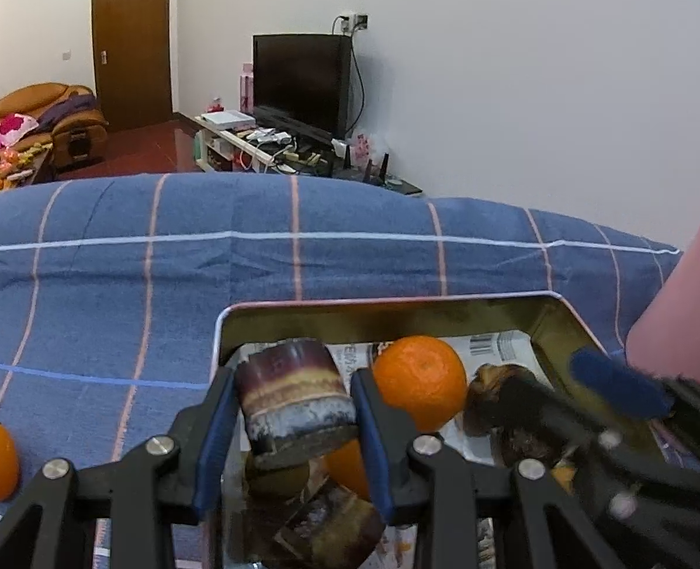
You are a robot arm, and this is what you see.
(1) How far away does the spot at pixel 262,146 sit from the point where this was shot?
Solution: About 149.6 cm.
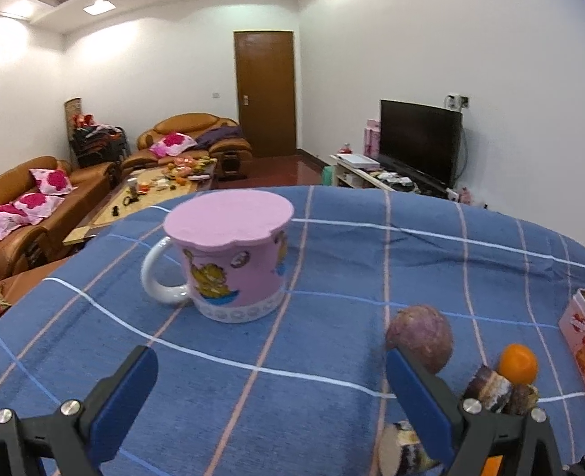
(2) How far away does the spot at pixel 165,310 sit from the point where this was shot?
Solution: About 22.1 cm.
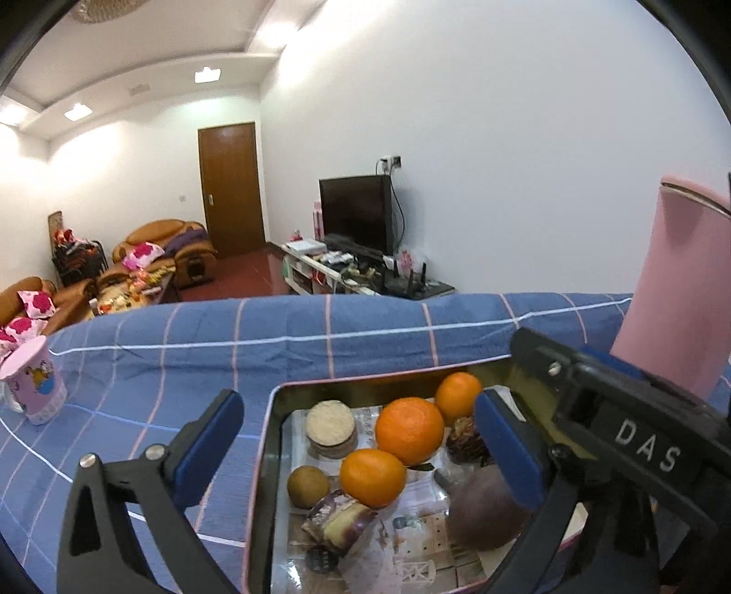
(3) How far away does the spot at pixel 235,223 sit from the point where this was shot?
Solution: About 379.7 cm.
